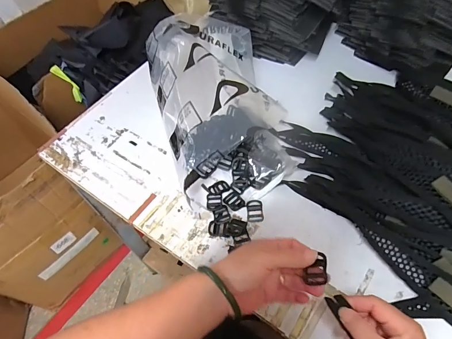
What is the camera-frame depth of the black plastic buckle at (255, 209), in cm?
53.0
